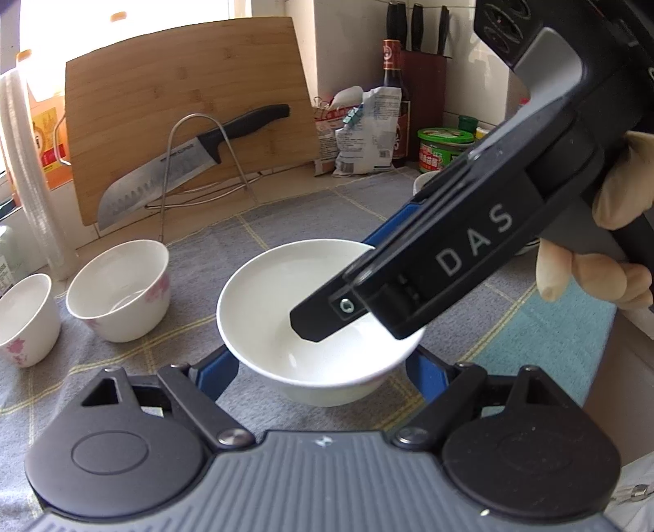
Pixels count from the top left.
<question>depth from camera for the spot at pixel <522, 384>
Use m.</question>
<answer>In this image, the depth of the spot at pixel <522, 384> is roughly 0.076 m.</answer>
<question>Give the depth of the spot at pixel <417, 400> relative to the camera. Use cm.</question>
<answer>The spot at pixel <417, 400> sits 18.8 cm from the camera.</answer>
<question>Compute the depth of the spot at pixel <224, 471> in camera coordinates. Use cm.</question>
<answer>The spot at pixel <224, 471> lies at roughly 4.7 cm from the camera.</answer>
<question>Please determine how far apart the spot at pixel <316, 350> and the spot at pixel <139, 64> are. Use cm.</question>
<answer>Taking depth into account, the spot at pixel <316, 350> and the spot at pixel <139, 64> are 42.6 cm apart.</answer>
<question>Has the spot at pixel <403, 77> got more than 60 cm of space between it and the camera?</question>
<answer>Nope</answer>
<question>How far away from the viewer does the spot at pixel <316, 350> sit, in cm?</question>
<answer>The estimated depth of the spot at pixel <316, 350> from the camera is 17.4 cm.</answer>
